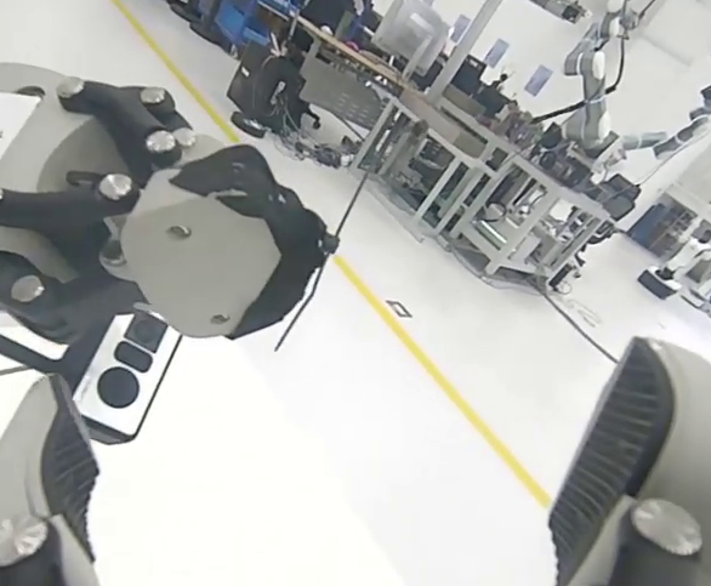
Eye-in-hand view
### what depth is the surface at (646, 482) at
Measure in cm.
7.8cm

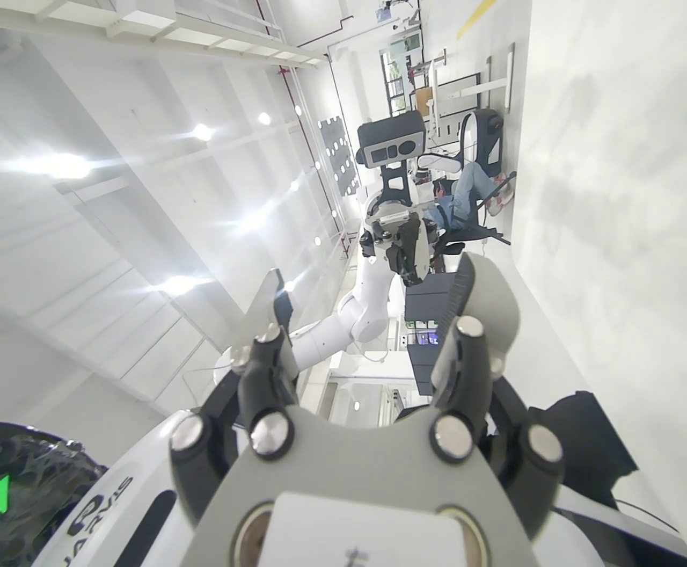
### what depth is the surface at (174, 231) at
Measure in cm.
355.3cm

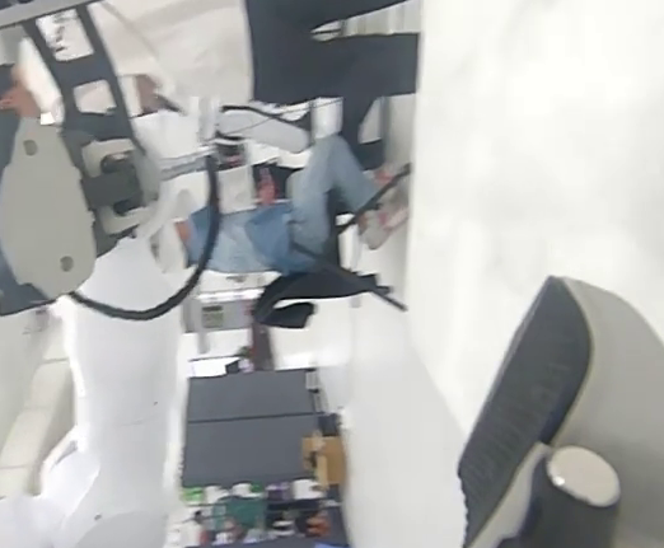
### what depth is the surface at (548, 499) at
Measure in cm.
7.6cm

